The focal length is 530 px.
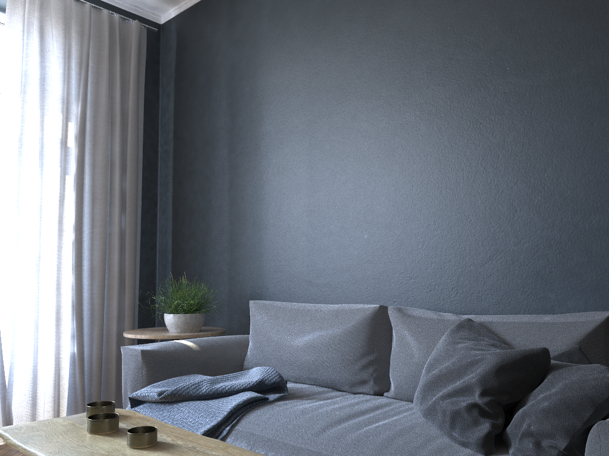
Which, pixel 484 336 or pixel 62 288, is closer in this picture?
pixel 484 336

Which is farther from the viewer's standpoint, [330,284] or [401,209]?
[330,284]

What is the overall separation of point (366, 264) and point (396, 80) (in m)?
0.94

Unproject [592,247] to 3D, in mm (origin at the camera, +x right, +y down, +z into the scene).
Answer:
(1086, 41, 1991)

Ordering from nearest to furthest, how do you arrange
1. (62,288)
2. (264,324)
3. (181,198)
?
(264,324), (62,288), (181,198)

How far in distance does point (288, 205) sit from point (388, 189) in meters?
0.70

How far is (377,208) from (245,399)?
1.16 m

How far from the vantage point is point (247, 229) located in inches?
132

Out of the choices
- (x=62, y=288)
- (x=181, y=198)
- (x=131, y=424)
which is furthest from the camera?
(x=181, y=198)

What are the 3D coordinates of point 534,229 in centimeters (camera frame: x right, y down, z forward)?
(93, -3, 214)

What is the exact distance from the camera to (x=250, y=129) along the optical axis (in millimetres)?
3383

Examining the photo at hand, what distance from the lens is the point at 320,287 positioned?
290 cm

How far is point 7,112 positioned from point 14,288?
105 centimetres

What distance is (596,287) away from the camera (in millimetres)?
1971

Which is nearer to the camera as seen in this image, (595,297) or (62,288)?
(595,297)

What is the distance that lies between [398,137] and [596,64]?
35.3 inches

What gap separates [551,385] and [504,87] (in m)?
1.35

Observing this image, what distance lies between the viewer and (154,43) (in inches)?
163

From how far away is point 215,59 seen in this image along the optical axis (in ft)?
12.1

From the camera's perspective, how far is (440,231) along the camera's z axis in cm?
242

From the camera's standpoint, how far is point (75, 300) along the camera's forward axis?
11.0ft

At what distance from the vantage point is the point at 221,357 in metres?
2.71

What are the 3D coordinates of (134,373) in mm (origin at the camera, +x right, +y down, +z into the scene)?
(-788, 636, 2449)
